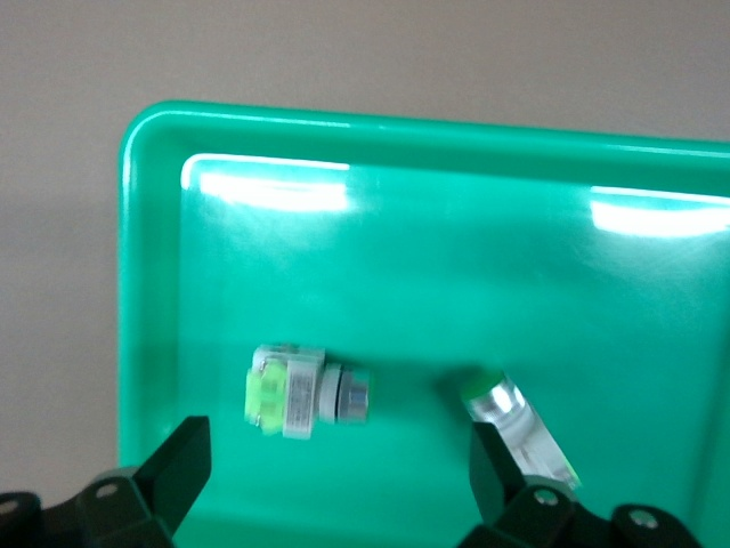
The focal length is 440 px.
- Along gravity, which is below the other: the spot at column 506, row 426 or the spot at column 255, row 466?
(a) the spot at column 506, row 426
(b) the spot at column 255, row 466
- b
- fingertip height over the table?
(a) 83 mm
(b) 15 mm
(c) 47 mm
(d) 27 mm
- a
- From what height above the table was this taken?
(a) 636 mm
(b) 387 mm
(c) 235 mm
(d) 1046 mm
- c
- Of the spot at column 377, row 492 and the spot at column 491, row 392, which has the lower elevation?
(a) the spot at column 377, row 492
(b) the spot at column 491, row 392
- a
